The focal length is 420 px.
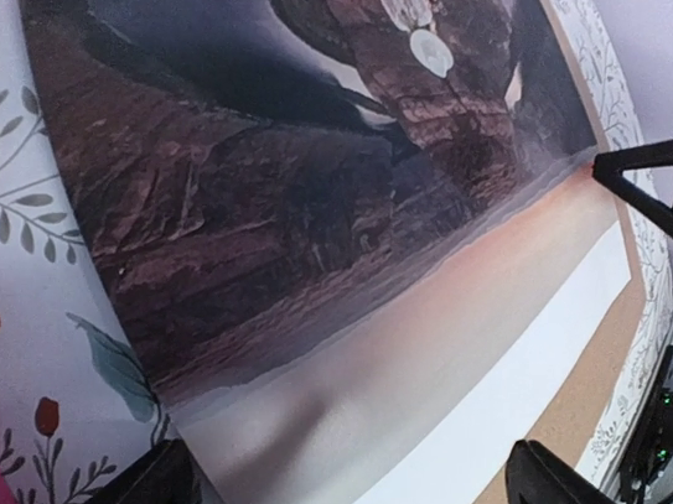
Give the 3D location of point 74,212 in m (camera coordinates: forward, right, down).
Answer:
(0.089, -0.063, -0.010)

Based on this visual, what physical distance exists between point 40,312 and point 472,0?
234 mm

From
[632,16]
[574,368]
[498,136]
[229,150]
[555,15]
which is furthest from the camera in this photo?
[632,16]

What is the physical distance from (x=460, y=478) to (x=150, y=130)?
16.9 cm

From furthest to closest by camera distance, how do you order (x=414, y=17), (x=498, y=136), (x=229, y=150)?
1. (x=498, y=136)
2. (x=414, y=17)
3. (x=229, y=150)

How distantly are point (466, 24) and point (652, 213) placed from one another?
13.8 centimetres

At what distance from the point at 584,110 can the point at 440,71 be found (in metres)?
0.170

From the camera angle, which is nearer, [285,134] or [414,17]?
[285,134]

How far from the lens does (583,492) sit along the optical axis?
0.207 feet

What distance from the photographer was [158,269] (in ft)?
0.325

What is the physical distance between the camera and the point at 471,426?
0.158 metres

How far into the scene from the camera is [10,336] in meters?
0.077

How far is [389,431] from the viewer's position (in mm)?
135

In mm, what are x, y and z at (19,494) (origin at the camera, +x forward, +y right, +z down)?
(71, -78, 59)

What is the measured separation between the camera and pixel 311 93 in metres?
0.128

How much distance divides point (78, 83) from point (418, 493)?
17.3 cm

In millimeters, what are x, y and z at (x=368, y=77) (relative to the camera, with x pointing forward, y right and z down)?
(142, 11, -63)

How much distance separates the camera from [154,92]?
100 millimetres

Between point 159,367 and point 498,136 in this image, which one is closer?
point 159,367

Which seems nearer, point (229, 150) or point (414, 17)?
point (229, 150)

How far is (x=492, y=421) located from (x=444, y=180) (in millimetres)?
106

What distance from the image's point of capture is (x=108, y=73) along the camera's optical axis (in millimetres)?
93

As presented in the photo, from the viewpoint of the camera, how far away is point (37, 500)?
7.4cm
